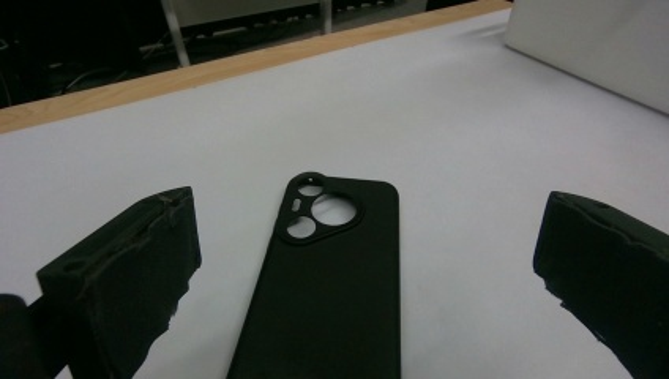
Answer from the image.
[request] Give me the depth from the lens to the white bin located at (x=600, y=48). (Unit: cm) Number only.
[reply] 34.3
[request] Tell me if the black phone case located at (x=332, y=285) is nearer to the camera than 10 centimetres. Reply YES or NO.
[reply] NO
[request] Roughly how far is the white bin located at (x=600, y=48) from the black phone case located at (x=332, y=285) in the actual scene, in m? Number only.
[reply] 0.368
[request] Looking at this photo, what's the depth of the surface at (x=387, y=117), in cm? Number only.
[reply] 31.7
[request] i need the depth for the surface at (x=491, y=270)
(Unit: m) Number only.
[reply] 0.203
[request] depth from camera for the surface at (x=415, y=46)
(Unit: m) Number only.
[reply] 0.432
